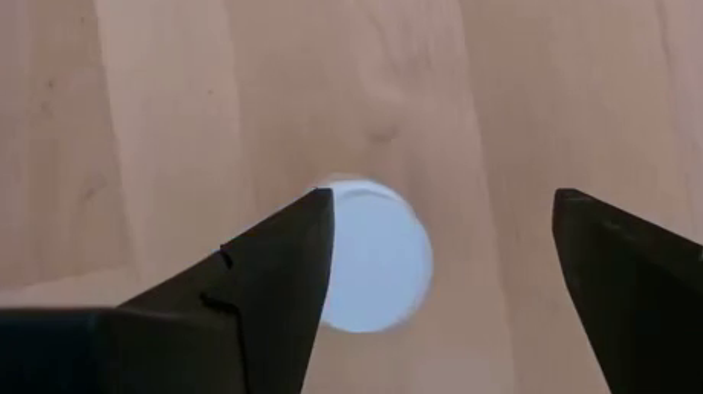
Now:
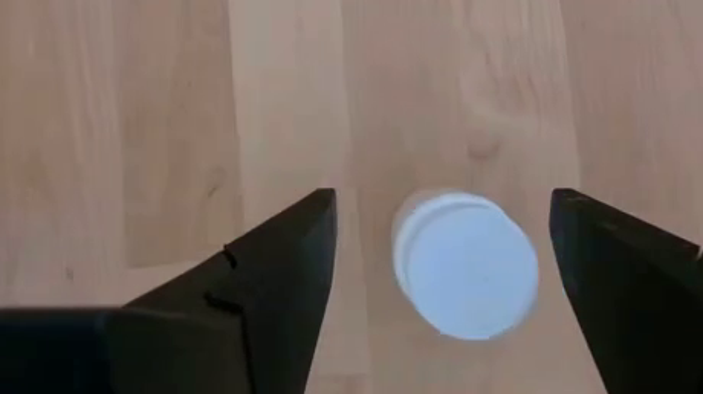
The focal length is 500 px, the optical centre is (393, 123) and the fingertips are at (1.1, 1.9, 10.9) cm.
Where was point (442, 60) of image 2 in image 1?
[335, 42]
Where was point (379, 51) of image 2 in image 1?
[268, 35]
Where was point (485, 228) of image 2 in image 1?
[379, 214]
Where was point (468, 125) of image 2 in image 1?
[366, 110]
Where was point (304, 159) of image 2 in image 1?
[193, 155]
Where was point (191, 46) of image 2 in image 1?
[50, 38]
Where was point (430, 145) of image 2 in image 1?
[327, 133]
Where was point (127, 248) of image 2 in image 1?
out of view
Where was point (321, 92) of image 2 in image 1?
[206, 82]
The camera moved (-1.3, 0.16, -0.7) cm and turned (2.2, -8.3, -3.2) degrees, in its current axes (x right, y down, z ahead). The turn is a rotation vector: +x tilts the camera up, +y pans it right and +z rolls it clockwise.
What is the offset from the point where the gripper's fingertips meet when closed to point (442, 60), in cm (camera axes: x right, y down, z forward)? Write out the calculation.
Same point in image 1: (335, 42)
Lens distortion: small
Without the rotation = (335, 42) rotated by (-2.2, 8.3, 3.2) degrees = (412, 61)
Parallax in x = 412 - 442 = -30 px
Pixels from centre = 412 - 393 = 19 px
Depth = (focal length * move right - pixels from centre * move ahead) / parallax = (500 * (-1.3) - 19 * (-0.7)) / (-30) = (-650 - (-13.3)) / (-30) = -636.7 / (-30) = 21.2 cm
Right of the camera = (x - centre x) * depth / focal length = (442 - 393) * 21.2 / 500 = 2.1 cm
Down from the camera = (y - centre y) * depth / focal length = (60 - 123) * 21.2 / 500 = -2.7 cm
Offset = (right, down, depth) - fingertips = (2.1, -2.7, 21.2) - (1.1, 1.9, 10.9) = (1.0, -4.6, 10.3) cm
Would closing now pinch that exact spot? no
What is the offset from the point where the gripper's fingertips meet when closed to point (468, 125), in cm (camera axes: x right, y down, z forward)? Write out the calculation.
Same point in image 1: (366, 110)
Lens distortion: small
Without the rotation = (366, 110) rotated by (-2.2, 8.3, 3.2) degrees = (439, 130)
Parallax in x = 439 - 468 = -29 px
Pixels from centre = 439 - 393 = 46 px
Depth = (focal length * move right - pixels from centre * move ahead) / parallax = (500 * (-1.3) - 46 * (-0.7)) / (-29) = (-650 - (-32.2)) / (-29) = -617.8 / (-29) = 21.3 cm
Right of the camera = (x - centre x) * depth / focal length = (468 - 393) * 21.3 / 500 = 3.2 cm
Down from the camera = (y - centre y) * depth / focal length = (125 - 123) * 21.3 / 500 = 0.1 cm
Offset = (right, down, depth) - fingertips = (3.2, 0.1, 21.3) - (1.1, 1.9, 10.9) = (2.1, -1.8, 10.4) cm
Would closing now pinch that exact spot? no
